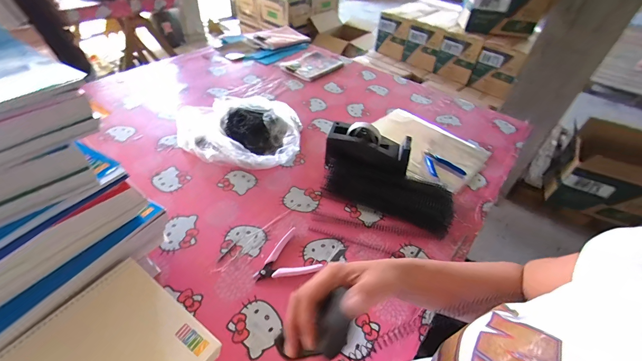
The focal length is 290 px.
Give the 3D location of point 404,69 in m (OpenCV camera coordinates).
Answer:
(0.616, -0.814, 2.162)

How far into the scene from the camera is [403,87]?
1.071 metres

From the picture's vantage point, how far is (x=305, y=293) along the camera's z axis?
10.83 inches

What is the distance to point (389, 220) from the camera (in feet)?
2.073

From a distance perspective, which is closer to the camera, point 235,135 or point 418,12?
point 235,135

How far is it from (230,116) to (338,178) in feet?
1.186

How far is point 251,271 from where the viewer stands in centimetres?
53.3

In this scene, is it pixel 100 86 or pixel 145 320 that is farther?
pixel 100 86

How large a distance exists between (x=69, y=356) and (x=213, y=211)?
313 millimetres

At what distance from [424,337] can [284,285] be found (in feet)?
0.802

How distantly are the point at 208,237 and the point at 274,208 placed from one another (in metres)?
0.145

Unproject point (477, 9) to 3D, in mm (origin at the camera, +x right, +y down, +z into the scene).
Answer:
(983, -1080, 1851)

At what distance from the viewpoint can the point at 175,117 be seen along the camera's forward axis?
83.8 cm

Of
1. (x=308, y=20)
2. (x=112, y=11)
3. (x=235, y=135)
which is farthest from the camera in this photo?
(x=308, y=20)

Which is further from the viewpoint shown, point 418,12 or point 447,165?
point 418,12

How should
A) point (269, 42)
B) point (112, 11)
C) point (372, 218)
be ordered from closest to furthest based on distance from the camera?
point (372, 218)
point (269, 42)
point (112, 11)

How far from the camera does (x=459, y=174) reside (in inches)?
29.49

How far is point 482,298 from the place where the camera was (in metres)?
0.330

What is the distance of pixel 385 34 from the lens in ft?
7.371

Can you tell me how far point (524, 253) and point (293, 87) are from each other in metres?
1.564

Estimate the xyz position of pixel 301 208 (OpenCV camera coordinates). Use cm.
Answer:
(-4.2, 6.1, 64.4)

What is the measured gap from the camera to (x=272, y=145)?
76.6 centimetres

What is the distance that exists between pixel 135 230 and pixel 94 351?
16.7 cm
